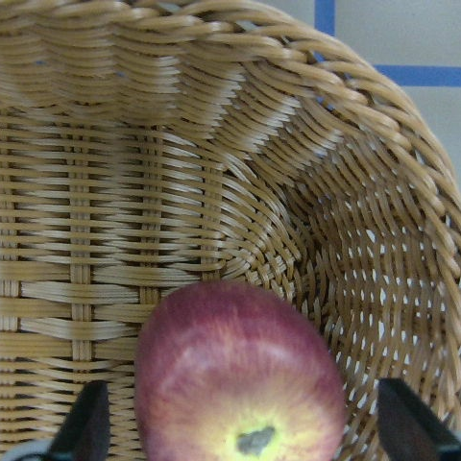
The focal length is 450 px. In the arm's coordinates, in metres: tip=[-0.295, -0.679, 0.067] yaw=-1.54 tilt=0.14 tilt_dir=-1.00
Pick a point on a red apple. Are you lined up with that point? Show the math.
Red apple: at (238, 383)
Spot straight below the gripper: (240, 391)
Error right in the picture ~ -0.002 m
Error up in the picture ~ 0.005 m
Picture right, in the arm's axes = (cos(yaw), sin(yaw)) = (cos(-1.54), sin(-1.54)) = (0.031, -1.000)
Picture up, in the arm's axes = (-sin(yaw), cos(yaw)) = (1.000, 0.031)
Move = error right * picture right + error up * picture up = -0.002 * (0.031, -1.000) + 0.005 * (1.000, 0.031) = (0.005, 0.002) m
Goal = tip + move = (-0.295, -0.679) + (0.005, 0.002) = (-0.290, -0.677) m
Length of the move = sqrt(0.005**2 + 0.002**2) = 0.005 m
Lined up (within 0.02 m)? 0.005 < 0.02, so yes
